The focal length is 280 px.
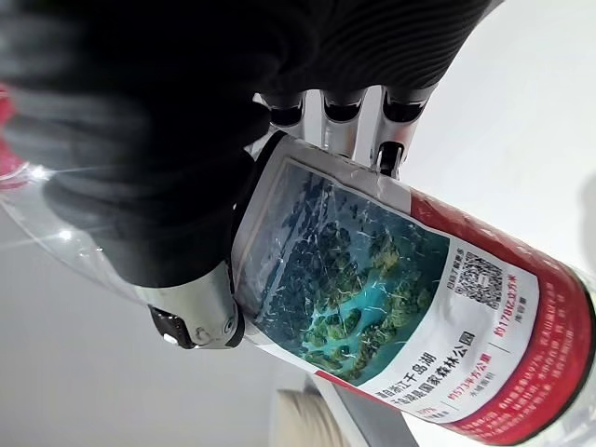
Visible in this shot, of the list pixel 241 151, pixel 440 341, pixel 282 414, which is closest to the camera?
pixel 241 151

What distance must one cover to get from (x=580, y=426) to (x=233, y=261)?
123mm

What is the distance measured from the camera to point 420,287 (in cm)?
8.4

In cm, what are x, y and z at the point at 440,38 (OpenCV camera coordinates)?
(3.4, -4.4, 6.4)

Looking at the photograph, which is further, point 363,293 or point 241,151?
point 363,293

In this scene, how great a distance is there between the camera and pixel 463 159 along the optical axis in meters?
0.302

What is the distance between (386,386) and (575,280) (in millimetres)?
74

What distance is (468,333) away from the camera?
8.4cm

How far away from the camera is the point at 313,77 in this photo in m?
0.074

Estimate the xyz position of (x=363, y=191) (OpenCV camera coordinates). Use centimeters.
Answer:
(2.4, -1.3, 9.1)

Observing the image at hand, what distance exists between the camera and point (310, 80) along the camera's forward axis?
7.5 centimetres

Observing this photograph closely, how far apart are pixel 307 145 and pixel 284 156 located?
12 millimetres

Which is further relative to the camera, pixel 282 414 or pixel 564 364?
pixel 282 414

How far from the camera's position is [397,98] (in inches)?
4.01

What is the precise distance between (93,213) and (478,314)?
0.331 feet

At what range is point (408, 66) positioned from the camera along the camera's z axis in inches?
2.86

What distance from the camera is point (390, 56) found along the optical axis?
67 mm

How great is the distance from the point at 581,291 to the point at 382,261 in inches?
2.74

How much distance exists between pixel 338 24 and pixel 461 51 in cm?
36.5

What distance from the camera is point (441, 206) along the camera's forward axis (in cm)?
9.8

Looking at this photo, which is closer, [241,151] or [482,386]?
[241,151]

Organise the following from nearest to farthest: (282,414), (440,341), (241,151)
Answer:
(241,151) → (440,341) → (282,414)

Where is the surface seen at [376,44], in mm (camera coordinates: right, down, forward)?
(19, -42, 62)
